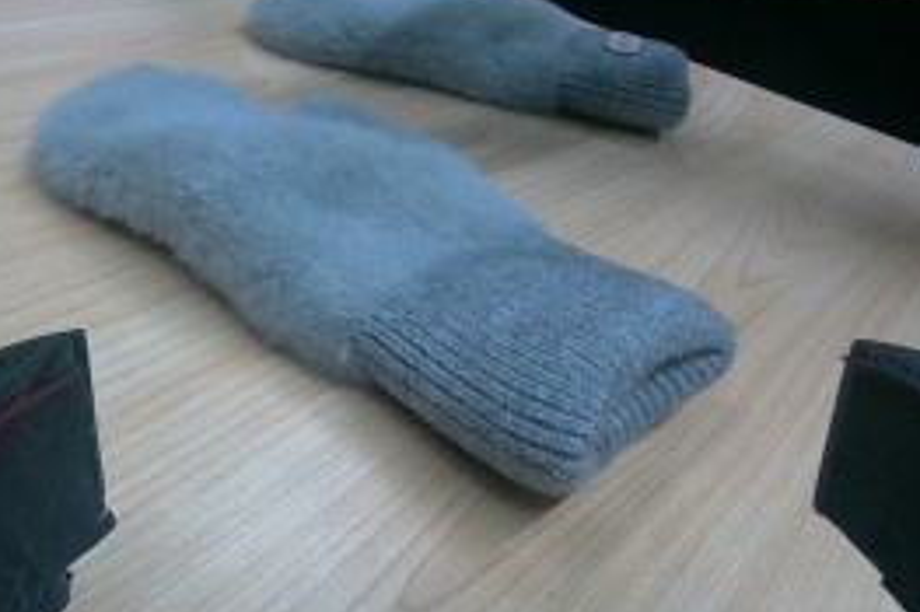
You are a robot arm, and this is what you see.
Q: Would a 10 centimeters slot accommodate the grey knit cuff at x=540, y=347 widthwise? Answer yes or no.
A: yes
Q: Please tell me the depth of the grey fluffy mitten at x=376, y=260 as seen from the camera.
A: approximately 20.2 centimeters
